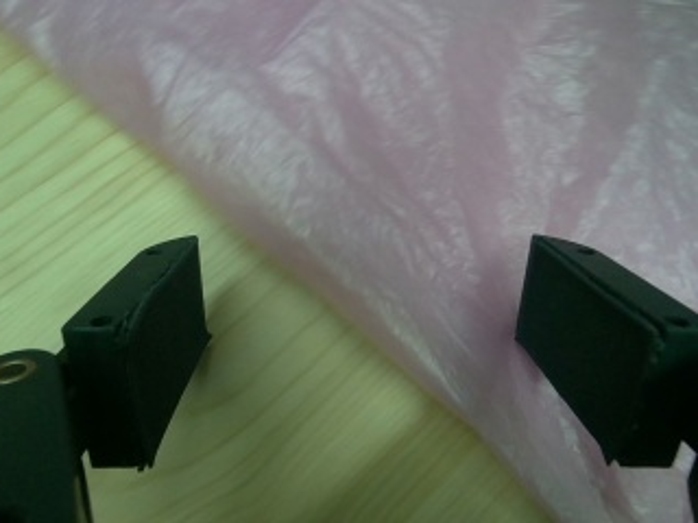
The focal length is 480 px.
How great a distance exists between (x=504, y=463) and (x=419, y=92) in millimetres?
92

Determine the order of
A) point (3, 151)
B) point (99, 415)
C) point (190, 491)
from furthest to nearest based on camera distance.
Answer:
point (3, 151) → point (190, 491) → point (99, 415)

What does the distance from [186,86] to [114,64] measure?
0.022 m

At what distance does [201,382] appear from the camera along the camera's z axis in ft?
0.338

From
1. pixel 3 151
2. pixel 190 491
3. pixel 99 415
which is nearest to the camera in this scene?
pixel 99 415

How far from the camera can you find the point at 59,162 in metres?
0.117

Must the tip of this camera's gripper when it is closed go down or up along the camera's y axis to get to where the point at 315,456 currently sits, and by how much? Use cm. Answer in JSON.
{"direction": "down", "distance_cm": 3.4}

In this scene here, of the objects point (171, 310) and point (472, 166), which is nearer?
point (171, 310)

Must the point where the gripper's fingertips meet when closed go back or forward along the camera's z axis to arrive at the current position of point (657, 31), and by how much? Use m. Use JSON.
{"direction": "forward", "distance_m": 0.020}

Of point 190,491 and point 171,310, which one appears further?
point 190,491

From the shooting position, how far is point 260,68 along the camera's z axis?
0.417 ft

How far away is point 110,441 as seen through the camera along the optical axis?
0.212 feet

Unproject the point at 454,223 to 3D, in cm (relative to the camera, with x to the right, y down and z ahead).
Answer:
(2.5, -0.9, 11.6)

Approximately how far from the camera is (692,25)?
0.135 m

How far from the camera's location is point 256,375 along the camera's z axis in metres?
0.104

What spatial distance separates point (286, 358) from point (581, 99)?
101 mm

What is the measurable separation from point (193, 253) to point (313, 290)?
0.034 m

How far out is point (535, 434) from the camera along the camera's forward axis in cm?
10.2

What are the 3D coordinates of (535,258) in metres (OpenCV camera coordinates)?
(0.034, -0.001, 0.089)

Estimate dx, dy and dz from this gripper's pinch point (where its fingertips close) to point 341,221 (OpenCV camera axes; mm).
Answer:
(-6, -17, 1)

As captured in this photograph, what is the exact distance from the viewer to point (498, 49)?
0.131 meters

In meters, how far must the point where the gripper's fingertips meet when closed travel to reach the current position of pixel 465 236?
0.028

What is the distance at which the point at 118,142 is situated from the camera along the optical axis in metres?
0.119

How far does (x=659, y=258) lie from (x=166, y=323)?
11.1 cm

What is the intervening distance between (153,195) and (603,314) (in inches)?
3.92

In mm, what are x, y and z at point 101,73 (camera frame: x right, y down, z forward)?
(-67, -51, 125)

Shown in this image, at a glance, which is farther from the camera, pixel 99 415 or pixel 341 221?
pixel 341 221
